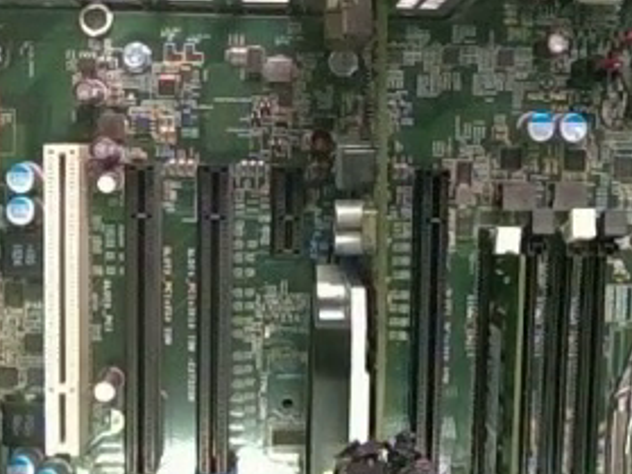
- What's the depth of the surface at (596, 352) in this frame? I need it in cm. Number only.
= 26.1
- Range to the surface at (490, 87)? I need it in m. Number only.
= 0.255
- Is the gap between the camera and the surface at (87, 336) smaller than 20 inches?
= Yes.
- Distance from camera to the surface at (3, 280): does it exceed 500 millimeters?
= No.
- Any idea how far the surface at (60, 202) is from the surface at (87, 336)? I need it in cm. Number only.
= 3.9
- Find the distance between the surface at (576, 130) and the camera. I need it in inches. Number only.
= 9.8
